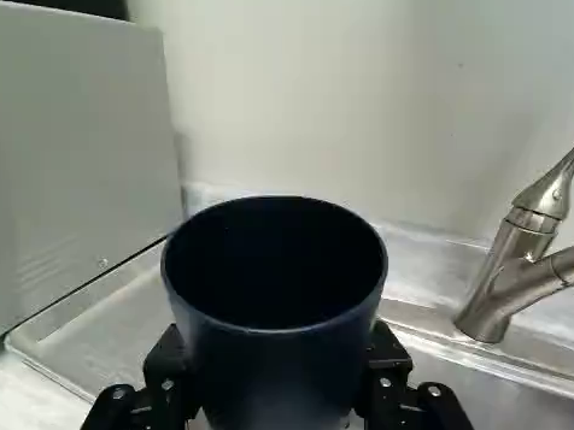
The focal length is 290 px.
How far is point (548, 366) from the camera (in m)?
0.326
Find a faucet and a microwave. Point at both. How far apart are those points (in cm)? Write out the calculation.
Faucet: pixel (507, 280), depth ≈ 29.6 cm
Microwave: pixel (28, 163), depth ≈ 28.1 cm
Gap in the image plane ≈ 49.9 cm
Depth gap = 29.6 - 28.1 = 1.5 cm
Total distance = √(gap in the image plane² + depth gap²) = √(49.9² + 1.5²) = 49.9 cm
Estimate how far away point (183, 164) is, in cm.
55.1
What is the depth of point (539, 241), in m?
0.277
